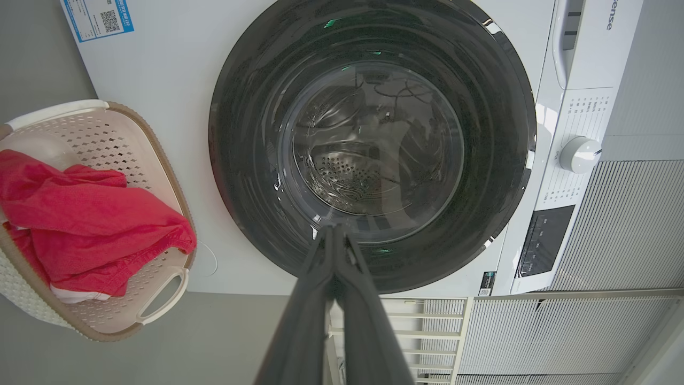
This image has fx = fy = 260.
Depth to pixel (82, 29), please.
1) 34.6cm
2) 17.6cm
1) 34.6cm
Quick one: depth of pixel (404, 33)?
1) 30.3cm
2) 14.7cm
1) 30.3cm
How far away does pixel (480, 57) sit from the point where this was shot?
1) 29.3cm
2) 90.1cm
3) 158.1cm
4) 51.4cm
1) 29.3cm
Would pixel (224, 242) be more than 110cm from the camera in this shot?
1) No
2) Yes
1) No
